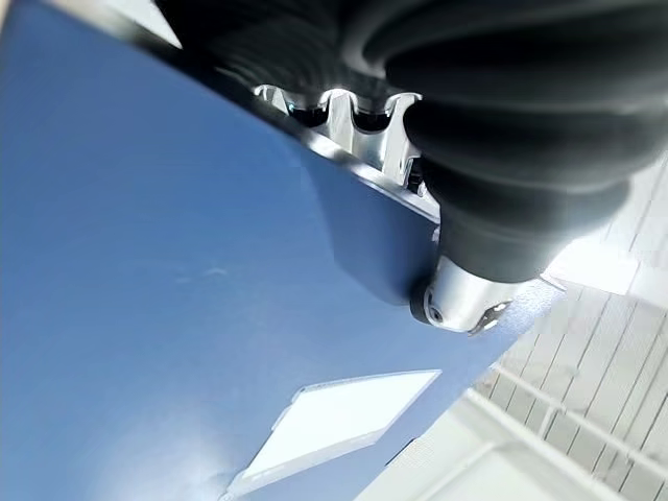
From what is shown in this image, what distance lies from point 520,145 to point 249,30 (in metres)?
0.054

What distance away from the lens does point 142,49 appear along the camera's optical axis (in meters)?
0.054

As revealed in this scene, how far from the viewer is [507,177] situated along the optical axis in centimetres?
6.1

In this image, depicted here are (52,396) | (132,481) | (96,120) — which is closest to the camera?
(96,120)

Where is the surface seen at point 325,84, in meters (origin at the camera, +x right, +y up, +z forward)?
(-0.004, 0.043, 0.077)

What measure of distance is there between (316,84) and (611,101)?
57 millimetres

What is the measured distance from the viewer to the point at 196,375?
98mm

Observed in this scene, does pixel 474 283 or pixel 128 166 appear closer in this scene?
pixel 128 166

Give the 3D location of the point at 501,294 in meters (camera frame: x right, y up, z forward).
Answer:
(0.043, -0.007, 0.088)

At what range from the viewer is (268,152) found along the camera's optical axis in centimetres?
6.9

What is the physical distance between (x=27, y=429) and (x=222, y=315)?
0.053 meters

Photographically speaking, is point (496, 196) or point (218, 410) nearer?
point (496, 196)

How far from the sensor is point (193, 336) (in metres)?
0.089

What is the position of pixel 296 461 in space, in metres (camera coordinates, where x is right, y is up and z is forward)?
(-0.020, -0.089, 0.151)

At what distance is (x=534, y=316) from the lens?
19.1 centimetres

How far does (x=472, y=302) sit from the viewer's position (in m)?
0.094

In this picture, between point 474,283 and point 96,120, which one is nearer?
point 96,120

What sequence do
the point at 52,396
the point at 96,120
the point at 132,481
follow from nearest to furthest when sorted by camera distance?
the point at 96,120 < the point at 52,396 < the point at 132,481

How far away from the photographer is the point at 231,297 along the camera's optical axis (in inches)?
3.40

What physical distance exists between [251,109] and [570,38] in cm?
5.3

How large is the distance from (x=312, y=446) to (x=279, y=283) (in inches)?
3.78

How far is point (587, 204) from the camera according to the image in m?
0.063

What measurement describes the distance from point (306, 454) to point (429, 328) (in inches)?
3.19
